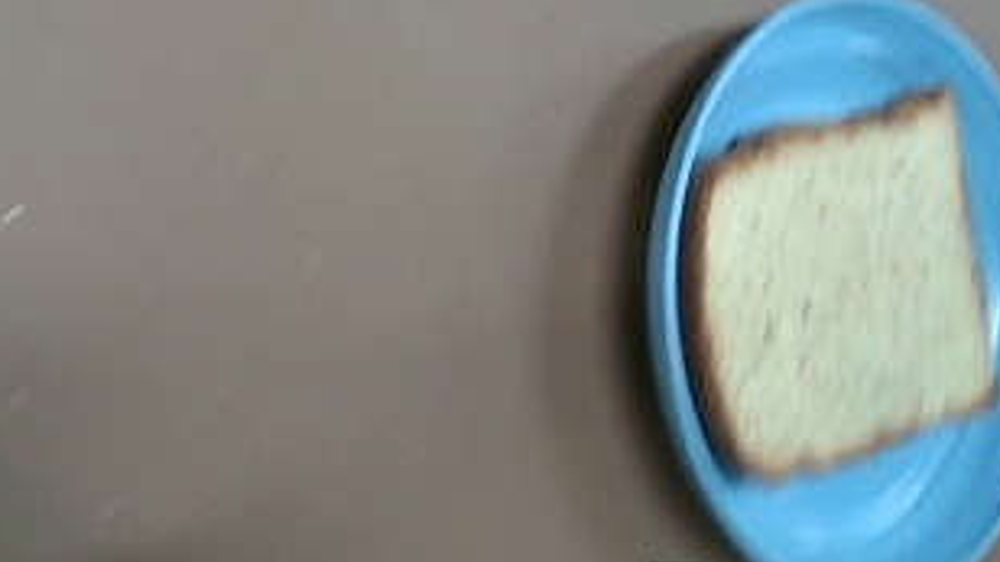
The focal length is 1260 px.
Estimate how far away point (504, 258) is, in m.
0.359
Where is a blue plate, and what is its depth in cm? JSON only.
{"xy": [871, 537], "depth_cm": 41.1}
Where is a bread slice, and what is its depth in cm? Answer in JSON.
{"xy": [836, 287], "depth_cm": 39.7}
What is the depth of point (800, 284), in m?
0.389
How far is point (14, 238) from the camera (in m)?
0.287
